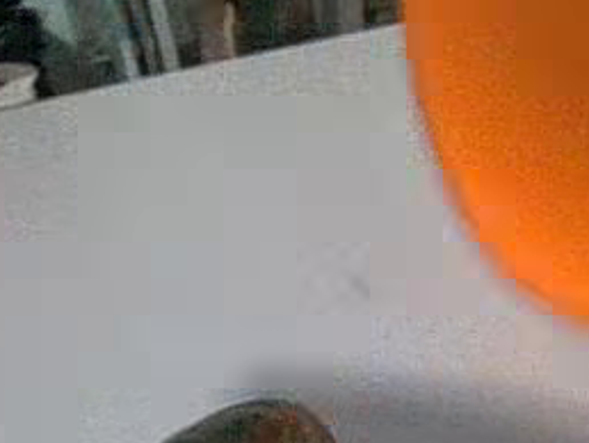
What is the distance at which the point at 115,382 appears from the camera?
338 mm

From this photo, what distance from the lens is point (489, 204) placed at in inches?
8.34

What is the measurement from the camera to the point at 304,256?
1.349 ft

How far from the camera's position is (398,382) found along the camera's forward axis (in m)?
0.31

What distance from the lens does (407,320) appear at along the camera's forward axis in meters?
0.34
